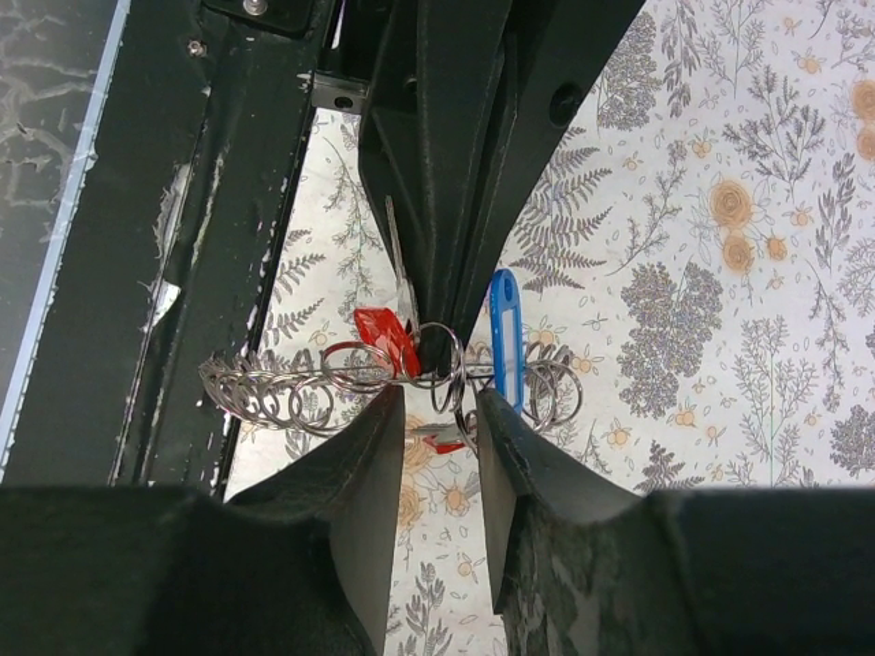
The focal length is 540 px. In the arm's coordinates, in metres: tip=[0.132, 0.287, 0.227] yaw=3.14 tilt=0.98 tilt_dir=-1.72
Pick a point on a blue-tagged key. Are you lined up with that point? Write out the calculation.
Blue-tagged key: at (509, 361)
Going straight down, the gripper lands at: (375, 390)
Error right in the picture ~ 0.018 m
Error up in the picture ~ 0.011 m
Picture right, in the arm's axes = (cos(yaw), sin(yaw)) = (cos(3.14), sin(3.14)) = (-1.000, 0.002)
Picture up, in the arm's axes = (-sin(yaw), cos(yaw)) = (-0.002, -1.000)
Move = error right * picture right + error up * picture up = 0.018 * (-1.000, 0.002) + 0.011 * (-0.002, -1.000) = (-0.018, -0.011) m
Target = tip + move = (0.132, 0.287) + (-0.018, -0.011) = (0.114, 0.276) m
Distance to move = sqrt((-0.018)**2 + (-0.011)**2) = 0.021 m
Lined up (within 0.02 m)? 0.021 >= 0.02, so no
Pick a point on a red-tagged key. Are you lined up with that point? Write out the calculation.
Red-tagged key: at (380, 331)
Going straight down, the gripper lands at: (375, 390)
Error right in the picture ~ -0.016 m
Error up in the picture ~ 0.020 m
Picture right, in the arm's axes = (cos(yaw), sin(yaw)) = (cos(3.14), sin(3.14)) = (-1.000, 0.002)
Picture up, in the arm's axes = (-sin(yaw), cos(yaw)) = (-0.002, -1.000)
Move = error right * picture right + error up * picture up = -0.016 * (-1.000, 0.002) + 0.020 * (-0.002, -1.000) = (0.016, -0.020) m
Target = tip + move = (0.132, 0.287) + (0.016, -0.020) = (0.148, 0.267) m
Distance to move = sqrt(0.016**2 + (-0.020)**2) = 0.026 m
Lined up (within 0.02 m)? 0.026 >= 0.02, so no
